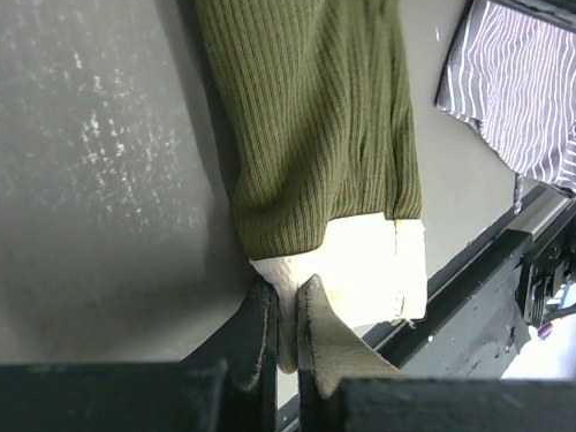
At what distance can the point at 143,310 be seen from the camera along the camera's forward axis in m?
0.122

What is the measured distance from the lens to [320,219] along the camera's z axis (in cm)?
12.8

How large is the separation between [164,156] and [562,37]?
0.916ft

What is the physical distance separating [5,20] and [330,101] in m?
0.078

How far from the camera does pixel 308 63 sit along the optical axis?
0.121m

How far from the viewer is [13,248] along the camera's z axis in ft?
0.311

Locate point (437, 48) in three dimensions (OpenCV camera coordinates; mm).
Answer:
(64, -71, 193)

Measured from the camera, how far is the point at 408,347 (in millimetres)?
252

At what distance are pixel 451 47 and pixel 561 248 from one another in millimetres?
266

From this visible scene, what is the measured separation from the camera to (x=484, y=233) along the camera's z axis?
30.3 cm

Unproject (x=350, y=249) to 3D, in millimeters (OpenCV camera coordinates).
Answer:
(21, 11, 148)

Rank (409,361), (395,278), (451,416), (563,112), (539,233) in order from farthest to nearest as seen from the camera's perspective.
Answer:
(539,233) > (563,112) > (409,361) > (395,278) > (451,416)

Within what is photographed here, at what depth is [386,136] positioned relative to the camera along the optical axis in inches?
6.02

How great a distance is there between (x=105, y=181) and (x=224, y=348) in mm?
50

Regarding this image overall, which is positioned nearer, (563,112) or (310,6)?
(310,6)

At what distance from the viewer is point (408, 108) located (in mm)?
158

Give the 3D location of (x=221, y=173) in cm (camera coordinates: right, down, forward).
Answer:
(-1.9, -1.2, 12.9)

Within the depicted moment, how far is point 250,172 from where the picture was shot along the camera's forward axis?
0.123 meters

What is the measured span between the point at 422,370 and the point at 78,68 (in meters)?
0.093

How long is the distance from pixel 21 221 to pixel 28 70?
0.031 metres

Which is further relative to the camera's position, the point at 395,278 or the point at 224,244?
the point at 395,278

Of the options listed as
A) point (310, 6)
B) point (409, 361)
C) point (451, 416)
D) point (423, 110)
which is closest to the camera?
point (451, 416)

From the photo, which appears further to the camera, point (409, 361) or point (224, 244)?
point (409, 361)
